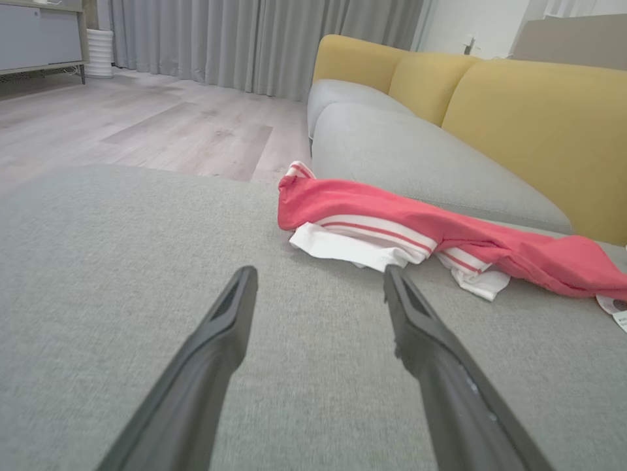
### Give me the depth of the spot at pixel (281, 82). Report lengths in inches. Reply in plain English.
It's 139.1 in away.

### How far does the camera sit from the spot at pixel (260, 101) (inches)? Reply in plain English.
Roughly 124.4 in from the viewpoint.

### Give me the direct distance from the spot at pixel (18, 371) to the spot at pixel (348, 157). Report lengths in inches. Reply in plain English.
They're about 28.6 in apart.

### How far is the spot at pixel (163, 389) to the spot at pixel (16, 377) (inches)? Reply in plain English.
~6.9 in

